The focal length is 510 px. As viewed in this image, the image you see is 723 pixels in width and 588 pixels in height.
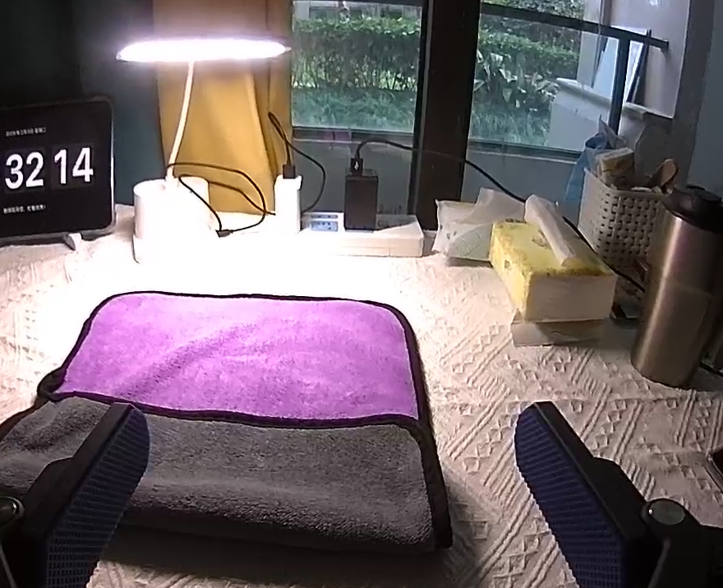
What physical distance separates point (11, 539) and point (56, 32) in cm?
69.3

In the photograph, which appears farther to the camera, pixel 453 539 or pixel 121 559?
pixel 453 539

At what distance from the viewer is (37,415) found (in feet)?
0.984

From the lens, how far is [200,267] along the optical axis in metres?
0.548

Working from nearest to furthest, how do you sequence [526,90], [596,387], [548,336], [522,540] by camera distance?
[522,540], [596,387], [548,336], [526,90]

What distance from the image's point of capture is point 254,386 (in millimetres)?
381

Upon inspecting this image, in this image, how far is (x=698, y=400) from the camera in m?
0.376

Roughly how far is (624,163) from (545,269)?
8.43 inches

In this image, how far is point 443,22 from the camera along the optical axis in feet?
2.012

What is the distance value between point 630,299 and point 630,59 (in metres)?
2.185

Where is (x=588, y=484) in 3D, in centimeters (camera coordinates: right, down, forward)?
(4.2, 3.5, 8.2)

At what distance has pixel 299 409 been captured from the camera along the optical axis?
0.362 metres

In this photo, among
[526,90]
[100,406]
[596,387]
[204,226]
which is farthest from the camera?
[526,90]

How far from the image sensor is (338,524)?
0.849 ft

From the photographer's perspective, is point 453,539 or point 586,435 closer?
point 453,539

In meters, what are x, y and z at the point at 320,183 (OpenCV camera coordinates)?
(-0.055, -0.147, 0.665)

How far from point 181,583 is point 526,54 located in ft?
8.647

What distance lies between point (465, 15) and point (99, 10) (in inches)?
19.14

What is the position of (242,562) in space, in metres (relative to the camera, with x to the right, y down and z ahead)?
(-0.065, 0.154, 0.253)

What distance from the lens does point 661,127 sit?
194.8cm

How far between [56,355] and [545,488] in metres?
0.421

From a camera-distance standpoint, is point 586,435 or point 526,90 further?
point 526,90

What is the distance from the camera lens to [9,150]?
0.529 m
